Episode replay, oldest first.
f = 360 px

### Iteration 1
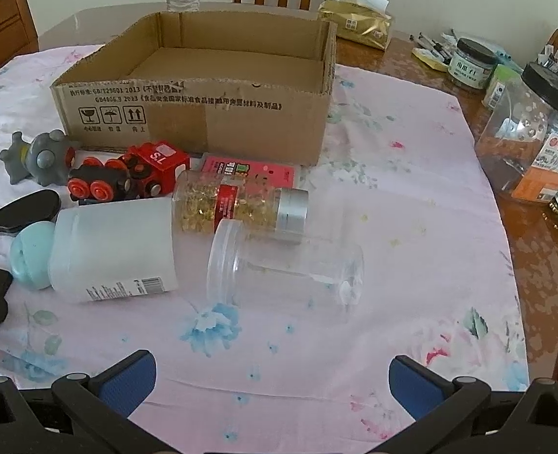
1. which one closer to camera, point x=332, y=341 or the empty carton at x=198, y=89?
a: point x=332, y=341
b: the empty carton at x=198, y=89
a
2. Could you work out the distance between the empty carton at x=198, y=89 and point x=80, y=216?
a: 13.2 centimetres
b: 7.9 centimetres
a

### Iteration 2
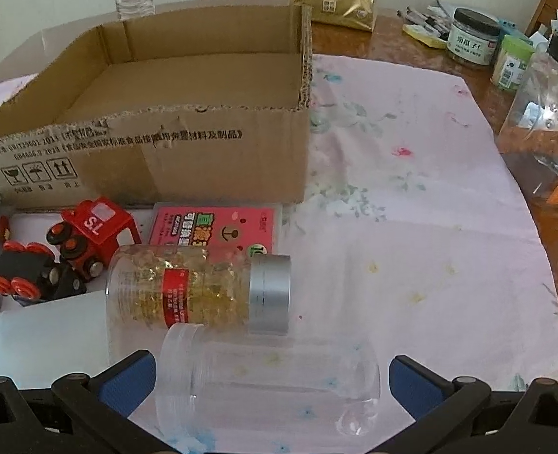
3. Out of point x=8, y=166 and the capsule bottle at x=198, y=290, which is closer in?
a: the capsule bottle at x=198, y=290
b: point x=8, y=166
a
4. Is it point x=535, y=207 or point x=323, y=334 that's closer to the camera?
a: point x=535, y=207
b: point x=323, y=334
b
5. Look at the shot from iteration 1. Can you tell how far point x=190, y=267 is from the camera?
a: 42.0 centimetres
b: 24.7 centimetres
b
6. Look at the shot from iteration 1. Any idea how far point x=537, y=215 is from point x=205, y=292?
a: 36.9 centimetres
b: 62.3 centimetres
a
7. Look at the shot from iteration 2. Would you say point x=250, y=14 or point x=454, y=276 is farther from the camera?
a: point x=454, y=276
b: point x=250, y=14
b
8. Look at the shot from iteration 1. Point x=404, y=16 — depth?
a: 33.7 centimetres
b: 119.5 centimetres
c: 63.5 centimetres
b
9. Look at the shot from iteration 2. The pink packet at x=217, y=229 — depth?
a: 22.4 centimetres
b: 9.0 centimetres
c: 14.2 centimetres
a
